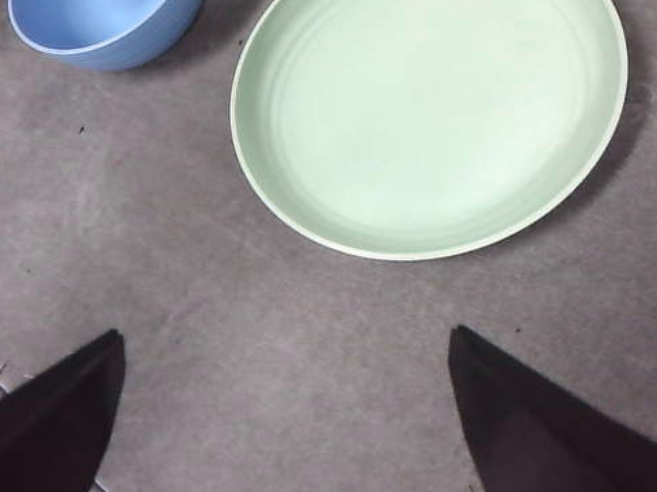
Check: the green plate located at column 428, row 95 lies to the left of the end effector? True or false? False.
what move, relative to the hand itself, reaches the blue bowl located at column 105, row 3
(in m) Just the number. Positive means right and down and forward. (-0.129, -0.046, +0.355)
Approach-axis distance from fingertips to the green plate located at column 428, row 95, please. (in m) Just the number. 0.229
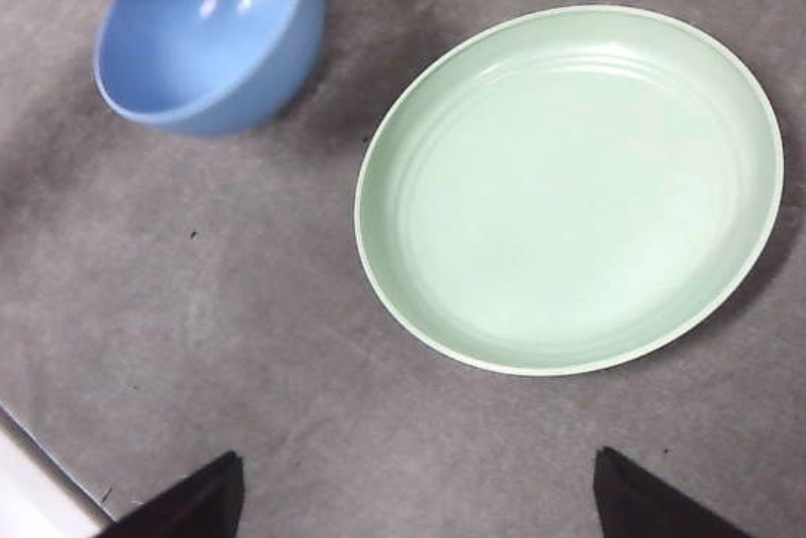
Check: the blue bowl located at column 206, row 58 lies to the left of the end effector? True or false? True.
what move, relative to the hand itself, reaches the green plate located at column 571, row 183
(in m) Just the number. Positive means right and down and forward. (+0.078, -0.012, +0.234)
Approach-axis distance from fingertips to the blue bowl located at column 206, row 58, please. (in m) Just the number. 0.336
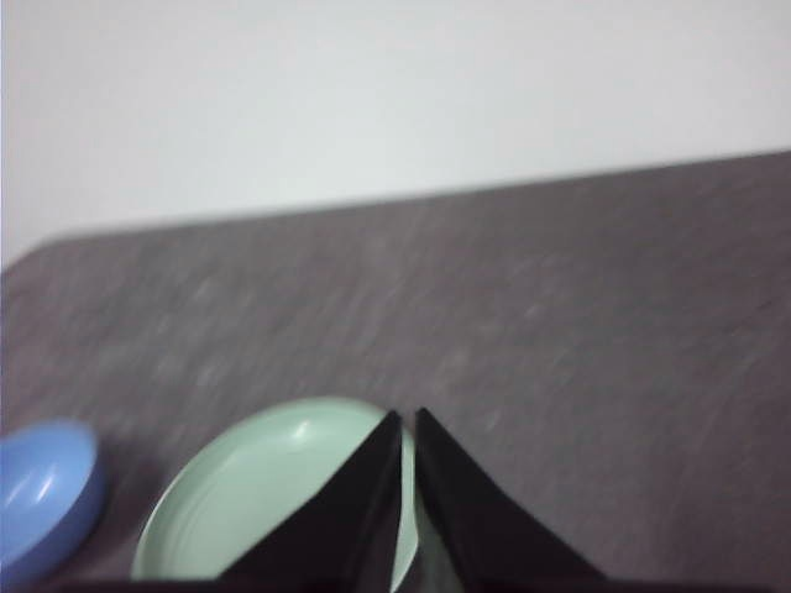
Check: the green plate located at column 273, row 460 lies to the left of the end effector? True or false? True.
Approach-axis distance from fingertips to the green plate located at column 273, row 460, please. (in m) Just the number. 0.258
